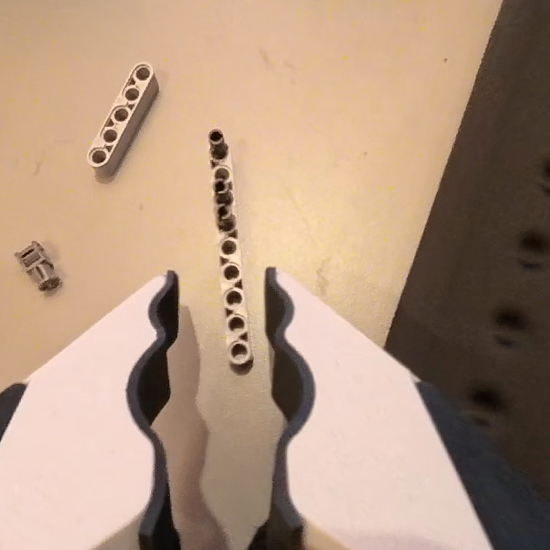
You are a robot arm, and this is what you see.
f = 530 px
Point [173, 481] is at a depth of 15 centimeters.
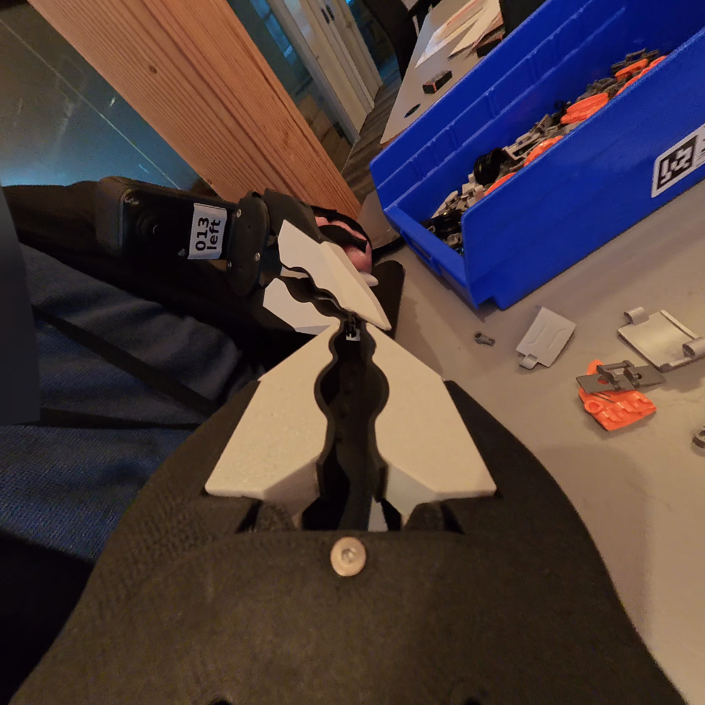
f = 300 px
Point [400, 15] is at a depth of 155 centimeters.
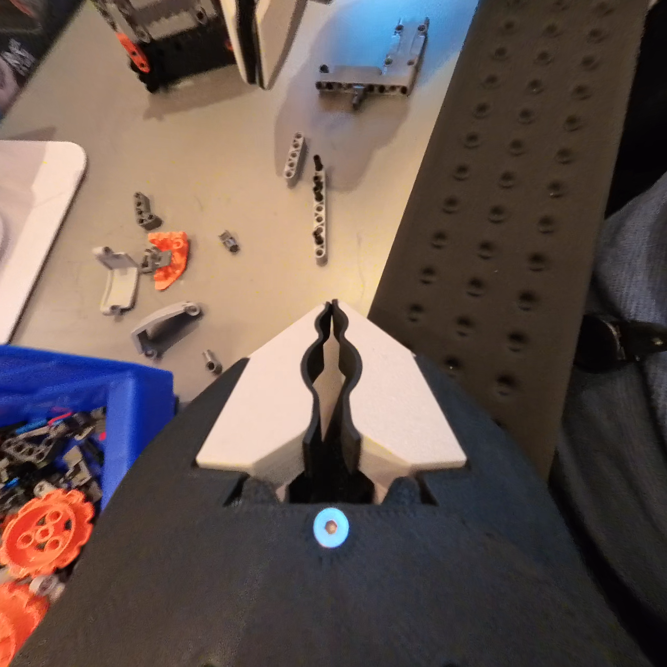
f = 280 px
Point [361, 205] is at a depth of 19 centimeters.
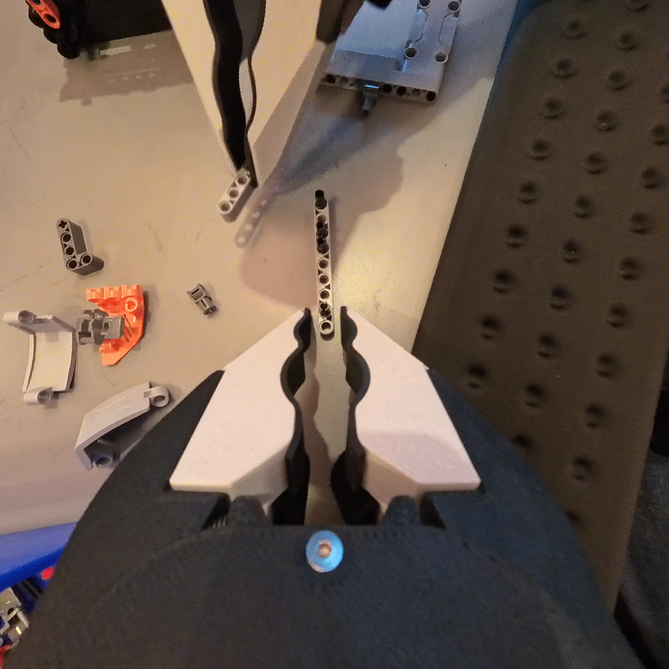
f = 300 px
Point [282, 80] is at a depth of 11 centimeters.
